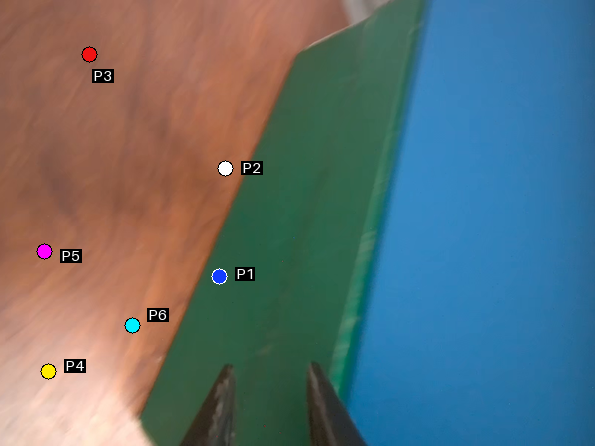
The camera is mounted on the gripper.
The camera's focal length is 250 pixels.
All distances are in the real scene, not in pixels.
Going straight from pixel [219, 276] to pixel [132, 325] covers 0.06 m.
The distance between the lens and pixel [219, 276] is 0.17 m.
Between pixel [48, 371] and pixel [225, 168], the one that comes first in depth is pixel [48, 371].
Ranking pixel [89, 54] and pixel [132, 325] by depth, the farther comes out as pixel [132, 325].
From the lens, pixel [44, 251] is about 0.11 m away.
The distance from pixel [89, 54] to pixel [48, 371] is 0.15 m.
